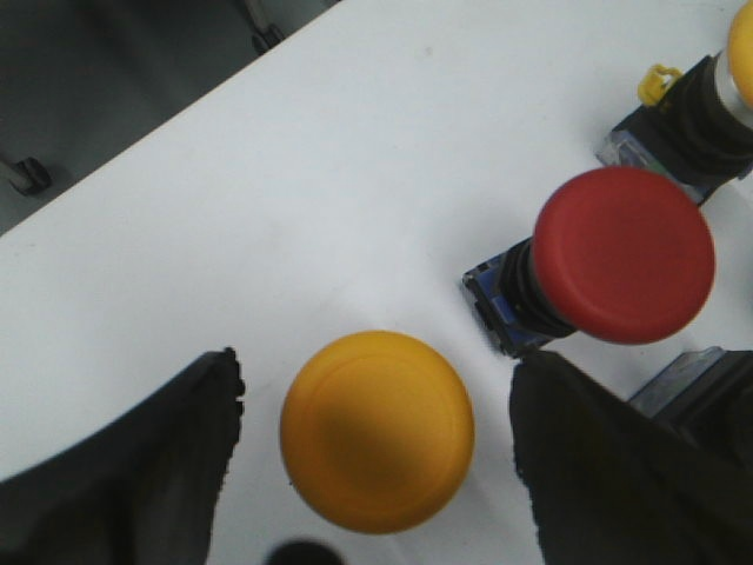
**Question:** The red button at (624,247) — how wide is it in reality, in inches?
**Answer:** Looks like 1.5 inches.

